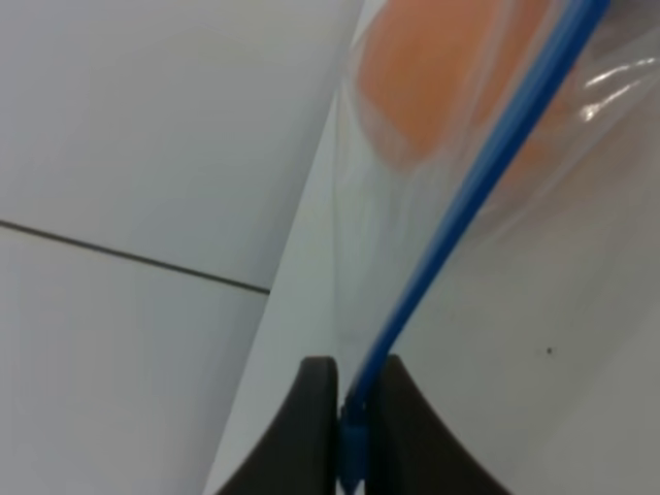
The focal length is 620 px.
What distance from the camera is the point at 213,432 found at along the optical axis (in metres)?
0.41

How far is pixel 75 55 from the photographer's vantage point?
1.332ft

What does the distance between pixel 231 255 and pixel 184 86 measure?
11.4cm

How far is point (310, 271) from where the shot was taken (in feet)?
1.11

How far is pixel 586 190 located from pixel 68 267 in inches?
12.49

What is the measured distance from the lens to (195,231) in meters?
0.41

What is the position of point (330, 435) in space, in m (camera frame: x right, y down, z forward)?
(-0.001, 0.029, 0.097)

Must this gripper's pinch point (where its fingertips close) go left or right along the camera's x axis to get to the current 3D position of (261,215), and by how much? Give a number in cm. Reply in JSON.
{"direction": "left", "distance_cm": 5.2}

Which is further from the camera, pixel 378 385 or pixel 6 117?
pixel 6 117

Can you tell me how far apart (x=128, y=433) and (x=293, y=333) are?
0.487 ft

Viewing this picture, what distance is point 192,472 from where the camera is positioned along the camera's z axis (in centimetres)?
41.6

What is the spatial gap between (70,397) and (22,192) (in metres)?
0.14

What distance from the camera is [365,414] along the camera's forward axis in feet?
0.37

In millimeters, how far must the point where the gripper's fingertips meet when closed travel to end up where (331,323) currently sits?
197

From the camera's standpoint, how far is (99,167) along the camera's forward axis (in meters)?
0.41

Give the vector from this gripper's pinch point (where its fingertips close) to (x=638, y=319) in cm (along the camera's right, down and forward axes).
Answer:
(9.4, -0.8, 8.0)

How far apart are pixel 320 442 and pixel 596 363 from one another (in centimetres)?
15.1

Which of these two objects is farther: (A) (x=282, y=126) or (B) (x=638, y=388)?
(A) (x=282, y=126)

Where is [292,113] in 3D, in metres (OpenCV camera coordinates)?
(-0.029, -0.091, 0.413)

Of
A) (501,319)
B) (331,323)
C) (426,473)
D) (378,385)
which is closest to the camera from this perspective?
(426,473)

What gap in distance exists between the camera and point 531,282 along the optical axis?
0.788 ft

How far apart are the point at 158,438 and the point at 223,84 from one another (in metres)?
0.24

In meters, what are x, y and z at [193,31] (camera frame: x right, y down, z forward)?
(-0.092, -0.142, 0.407)

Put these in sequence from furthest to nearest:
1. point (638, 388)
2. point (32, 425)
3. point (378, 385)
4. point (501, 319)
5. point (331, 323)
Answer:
point (32, 425), point (331, 323), point (501, 319), point (638, 388), point (378, 385)

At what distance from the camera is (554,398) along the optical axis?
0.720 ft

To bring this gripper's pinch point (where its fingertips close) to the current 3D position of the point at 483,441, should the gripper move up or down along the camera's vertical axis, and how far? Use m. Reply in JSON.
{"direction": "down", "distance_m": 0.042}
